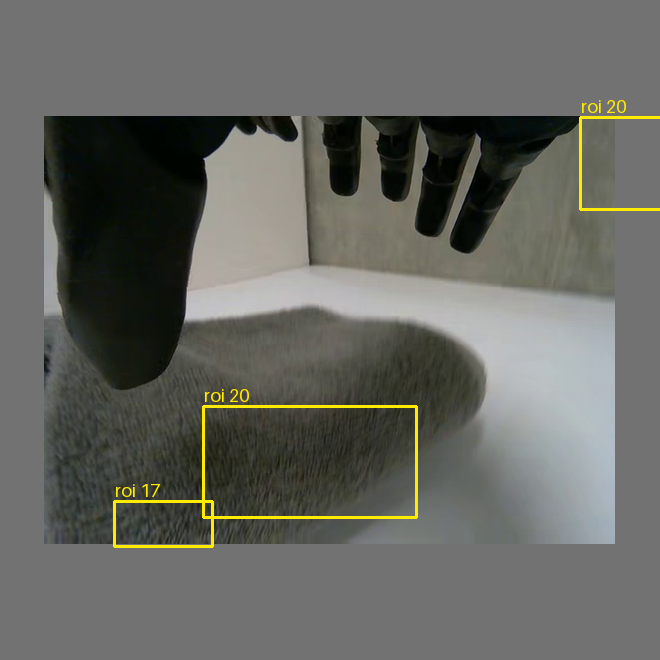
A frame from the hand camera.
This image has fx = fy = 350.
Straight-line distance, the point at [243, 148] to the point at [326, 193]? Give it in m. Around 0.220 m, point to point.
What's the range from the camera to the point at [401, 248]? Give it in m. Roughly 0.759 m from the viewpoint.
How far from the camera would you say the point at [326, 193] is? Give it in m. Roughly 0.859 m.
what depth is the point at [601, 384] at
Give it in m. Approximately 0.292 m.
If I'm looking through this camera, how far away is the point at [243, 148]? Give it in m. Roughly 0.733 m.
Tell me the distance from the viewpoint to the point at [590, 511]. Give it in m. I'd estimate 0.168 m.
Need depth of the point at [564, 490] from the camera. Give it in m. It's 0.182 m away.
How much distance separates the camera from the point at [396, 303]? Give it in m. It's about 0.542 m away.
